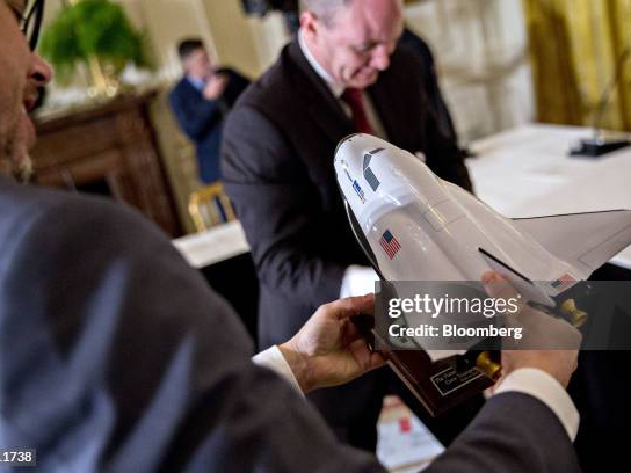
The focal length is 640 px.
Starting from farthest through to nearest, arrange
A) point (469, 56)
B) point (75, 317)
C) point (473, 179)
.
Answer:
point (469, 56)
point (473, 179)
point (75, 317)

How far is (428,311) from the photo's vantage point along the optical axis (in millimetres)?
528

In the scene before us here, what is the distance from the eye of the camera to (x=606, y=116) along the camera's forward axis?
311cm

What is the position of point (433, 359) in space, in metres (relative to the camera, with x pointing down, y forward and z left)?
(0.11, 0.55, -0.10)

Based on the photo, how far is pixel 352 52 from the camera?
0.98 metres

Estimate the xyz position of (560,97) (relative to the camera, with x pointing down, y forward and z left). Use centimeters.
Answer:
(-71, 329, -126)

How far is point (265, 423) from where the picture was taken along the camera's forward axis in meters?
0.39

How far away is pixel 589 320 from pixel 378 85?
1.93 ft

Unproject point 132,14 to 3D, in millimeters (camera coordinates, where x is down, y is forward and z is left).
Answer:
(-1365, 3924, 1122)

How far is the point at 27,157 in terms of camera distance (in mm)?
591

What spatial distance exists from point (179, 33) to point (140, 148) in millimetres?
759

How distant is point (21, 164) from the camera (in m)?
0.58

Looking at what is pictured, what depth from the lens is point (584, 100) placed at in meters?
3.18

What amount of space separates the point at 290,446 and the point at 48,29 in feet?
12.1

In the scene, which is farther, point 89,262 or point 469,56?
point 469,56

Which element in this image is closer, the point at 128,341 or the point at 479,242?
the point at 128,341

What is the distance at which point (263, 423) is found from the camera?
0.39 meters

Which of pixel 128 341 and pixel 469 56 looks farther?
pixel 469 56

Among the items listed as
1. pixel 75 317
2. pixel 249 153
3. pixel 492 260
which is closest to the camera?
pixel 75 317

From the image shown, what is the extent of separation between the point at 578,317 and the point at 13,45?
50cm

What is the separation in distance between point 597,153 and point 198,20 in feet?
9.67

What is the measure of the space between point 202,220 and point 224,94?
0.67 m

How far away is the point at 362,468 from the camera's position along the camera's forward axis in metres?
0.41
